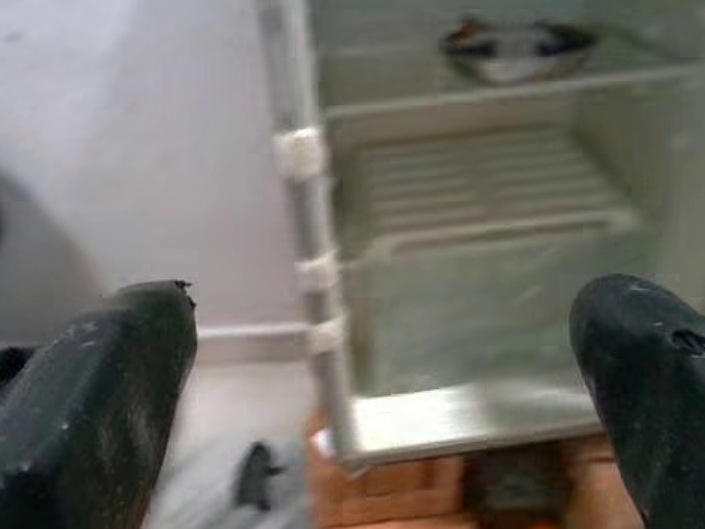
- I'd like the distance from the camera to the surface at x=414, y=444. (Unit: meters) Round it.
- about 0.75 m
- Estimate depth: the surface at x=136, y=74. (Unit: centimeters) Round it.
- about 90 cm
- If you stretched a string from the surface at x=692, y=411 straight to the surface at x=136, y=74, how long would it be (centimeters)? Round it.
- about 95 cm
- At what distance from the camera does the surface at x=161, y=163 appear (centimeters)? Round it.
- about 97 cm
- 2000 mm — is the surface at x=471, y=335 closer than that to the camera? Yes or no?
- yes
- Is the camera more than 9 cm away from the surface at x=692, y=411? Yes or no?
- no
